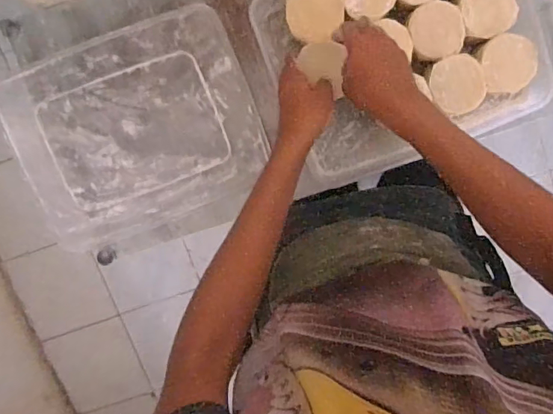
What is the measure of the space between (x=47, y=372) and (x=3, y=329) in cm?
21.4

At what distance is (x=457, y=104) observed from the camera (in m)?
0.637

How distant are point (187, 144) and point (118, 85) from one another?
12.9cm

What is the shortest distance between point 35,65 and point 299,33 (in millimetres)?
396

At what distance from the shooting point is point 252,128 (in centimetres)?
72.0

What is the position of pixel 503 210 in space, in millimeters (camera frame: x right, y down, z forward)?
(226, 3, 445)

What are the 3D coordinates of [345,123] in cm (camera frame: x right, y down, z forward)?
(10.9, -13.1, 71.9)

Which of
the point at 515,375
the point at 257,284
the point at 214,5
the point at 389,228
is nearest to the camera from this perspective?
the point at 515,375

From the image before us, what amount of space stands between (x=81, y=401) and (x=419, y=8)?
1633 mm

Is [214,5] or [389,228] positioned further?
[214,5]

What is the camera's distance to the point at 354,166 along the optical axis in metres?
0.712

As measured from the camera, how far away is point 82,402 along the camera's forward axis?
1.678 metres

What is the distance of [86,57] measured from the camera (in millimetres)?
715

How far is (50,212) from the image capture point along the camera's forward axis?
75.5 centimetres

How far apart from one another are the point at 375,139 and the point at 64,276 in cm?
131.4

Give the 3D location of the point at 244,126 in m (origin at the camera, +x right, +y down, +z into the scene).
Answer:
(-0.046, -0.124, 0.719)

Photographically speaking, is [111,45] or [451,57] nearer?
[451,57]

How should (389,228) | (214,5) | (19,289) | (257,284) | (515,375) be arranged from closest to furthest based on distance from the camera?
(515,375), (257,284), (389,228), (214,5), (19,289)

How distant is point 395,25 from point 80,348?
1510 millimetres

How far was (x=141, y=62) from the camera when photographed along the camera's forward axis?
2.313ft

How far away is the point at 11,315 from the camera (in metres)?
1.575

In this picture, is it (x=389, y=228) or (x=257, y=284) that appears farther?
(x=389, y=228)

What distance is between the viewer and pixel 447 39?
2.046 feet
